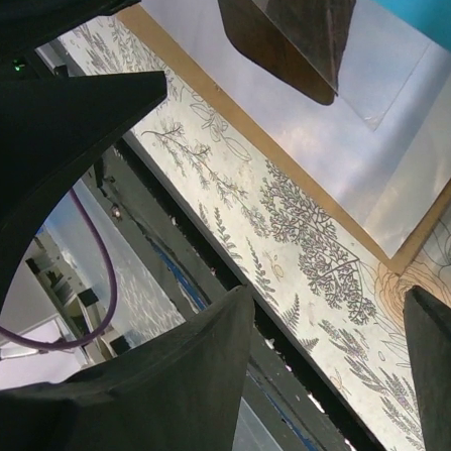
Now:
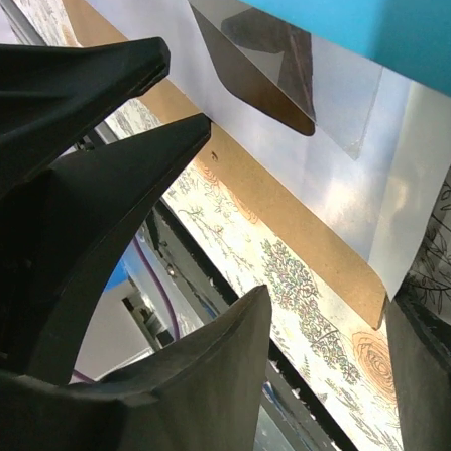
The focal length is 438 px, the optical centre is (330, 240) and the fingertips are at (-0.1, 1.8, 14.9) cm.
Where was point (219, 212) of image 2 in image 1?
[208, 127]
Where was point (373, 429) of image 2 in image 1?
[376, 373]
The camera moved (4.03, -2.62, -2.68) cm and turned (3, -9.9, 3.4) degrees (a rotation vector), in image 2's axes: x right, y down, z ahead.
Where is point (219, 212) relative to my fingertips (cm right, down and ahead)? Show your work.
Same point in image 1: (208, 127)
Lens distortion: small
Without the rotation = (208, 127) rotated by (-3, 9.9, -3.4) degrees = (282, 159)
Disparity in x = 282 - 219 = 63 px
Pixels from centre = 282 - 330 = -48 px
Depth = (focal length * move right - pixels from centre * move ahead) / disparity = (438 * 4.03 - (-48) * (-2.68)) / 63 = (1765.14 - 128.64) / 63 = 1636.5 / 63 = 26.0 cm
Right of the camera = (x - centre x) * depth / focal length = (219 - 330) * 26.0 / 438 = -6.6 cm
Down from the camera = (y - centre y) * depth / focal length = (212 - 240) * 26.0 / 438 = -1.7 cm
Offset = (right, down, depth) - fingertips = (-6.6, -1.7, 26.0) - (-0.1, 1.8, 14.9) = (-6.5, -3.5, 11.1) cm
Between the fingers? no
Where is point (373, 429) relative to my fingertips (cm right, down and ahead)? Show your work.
Same point in image 1: (376, 373)
Lens distortion: small
Without the rotation = (376, 373) rotated by (-3, 9.9, -3.4) degrees = (465, 398)
Disparity in x = 465 - 373 = 92 px
Pixels from centre = 465 - 330 = 135 px
Depth = (focal length * move right - pixels from centre * move ahead) / disparity = (438 * 4.03 - 135 * (-2.68)) / 92 = (1765.14 - (-361.8)) / 92 = 2126.94 / 92 = 23.1 cm
Right of the camera = (x - centre x) * depth / focal length = (373 - 330) * 23.1 / 438 = 2.3 cm
Down from the camera = (y - centre y) * depth / focal length = (429 - 240) * 23.1 / 438 = 10.0 cm
Offset = (right, down, depth) - fingertips = (2.3, 10.0, 23.1) - (-0.1, 1.8, 14.9) = (2.4, 8.2, 8.2) cm
Between the fingers? no
